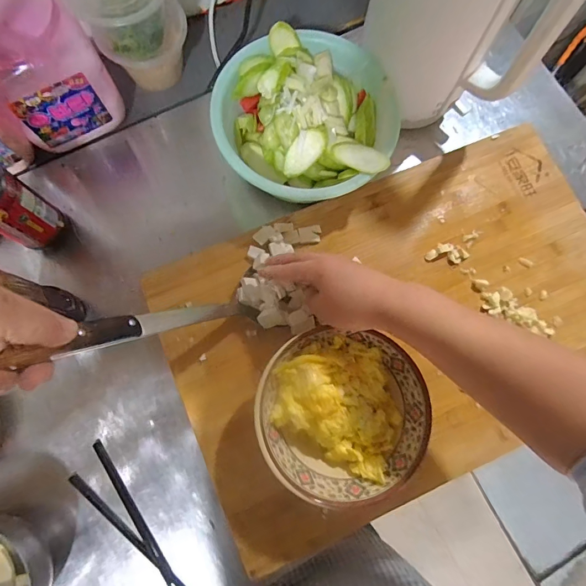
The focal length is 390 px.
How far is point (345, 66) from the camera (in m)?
0.451
